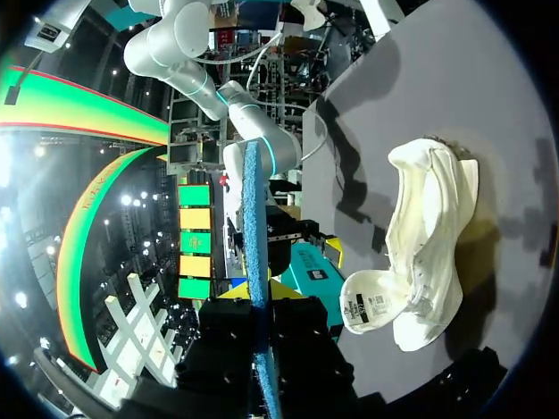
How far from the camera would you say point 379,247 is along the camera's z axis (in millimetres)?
356

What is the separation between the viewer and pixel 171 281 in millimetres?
6329

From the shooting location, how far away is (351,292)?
0.600 feet

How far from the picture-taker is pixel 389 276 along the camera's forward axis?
188 millimetres

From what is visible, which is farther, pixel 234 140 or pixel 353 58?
pixel 234 140

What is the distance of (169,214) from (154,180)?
4.850ft

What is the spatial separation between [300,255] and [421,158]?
22.15 inches

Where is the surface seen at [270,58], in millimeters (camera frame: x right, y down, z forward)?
(-103, -2131, 2043)

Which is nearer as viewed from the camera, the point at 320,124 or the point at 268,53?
the point at 320,124

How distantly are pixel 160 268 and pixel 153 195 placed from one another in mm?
2761

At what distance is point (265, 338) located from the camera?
0.257 ft

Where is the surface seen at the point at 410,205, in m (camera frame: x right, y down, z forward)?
(0.168, -0.005, 0.200)

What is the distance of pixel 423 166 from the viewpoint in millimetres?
140

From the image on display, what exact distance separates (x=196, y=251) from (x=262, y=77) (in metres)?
6.556

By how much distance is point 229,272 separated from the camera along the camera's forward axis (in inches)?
271.61

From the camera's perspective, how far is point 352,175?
472 millimetres

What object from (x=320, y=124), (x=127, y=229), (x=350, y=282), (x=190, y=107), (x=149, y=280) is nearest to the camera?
(x=350, y=282)

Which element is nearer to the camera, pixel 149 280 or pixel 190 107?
pixel 190 107

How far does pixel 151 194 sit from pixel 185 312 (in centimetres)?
497.8

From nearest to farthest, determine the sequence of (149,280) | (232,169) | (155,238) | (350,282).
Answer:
(350,282)
(232,169)
(149,280)
(155,238)

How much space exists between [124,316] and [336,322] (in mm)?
5417

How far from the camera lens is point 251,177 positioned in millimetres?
84

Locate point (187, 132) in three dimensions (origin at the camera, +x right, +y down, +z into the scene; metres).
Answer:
(-1.131, -0.955, 2.001)
